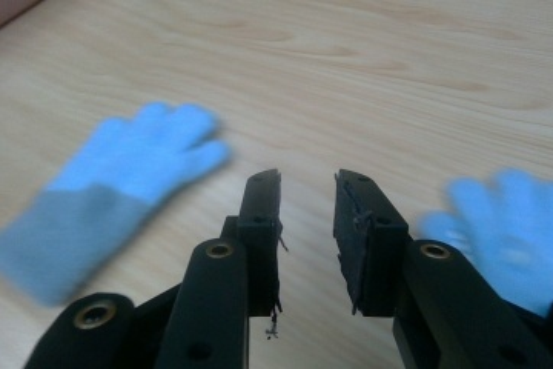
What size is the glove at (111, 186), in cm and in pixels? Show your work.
True span ≈ 12.9 cm
Edges: (6, 279), (201, 108)
Span in pixels = √((201 - 6)² + (279 - 108)²) = 259 px
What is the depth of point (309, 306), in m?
0.143
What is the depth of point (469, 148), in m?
0.178
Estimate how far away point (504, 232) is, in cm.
14.3
